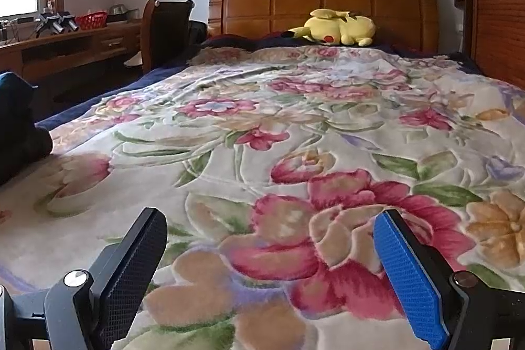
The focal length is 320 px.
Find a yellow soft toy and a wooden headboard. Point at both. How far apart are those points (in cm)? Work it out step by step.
Yellow soft toy: pixel (329, 27), depth: about 161.4 cm
Wooden headboard: pixel (259, 3), depth: about 185.4 cm
Offset in the image plane: about 43.6 cm
Depth offset = 185.4 - 161.4 = 24.0 cm
Total distance = sqrt(offset in the image plane^2 + depth offset^2) = sqrt(43.6^2 + 24.0^2) = 49.8 cm
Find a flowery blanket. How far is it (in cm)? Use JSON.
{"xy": [271, 337], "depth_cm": 14.7}
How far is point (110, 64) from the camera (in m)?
1.729
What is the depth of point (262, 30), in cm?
187.3
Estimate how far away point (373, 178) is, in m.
0.336
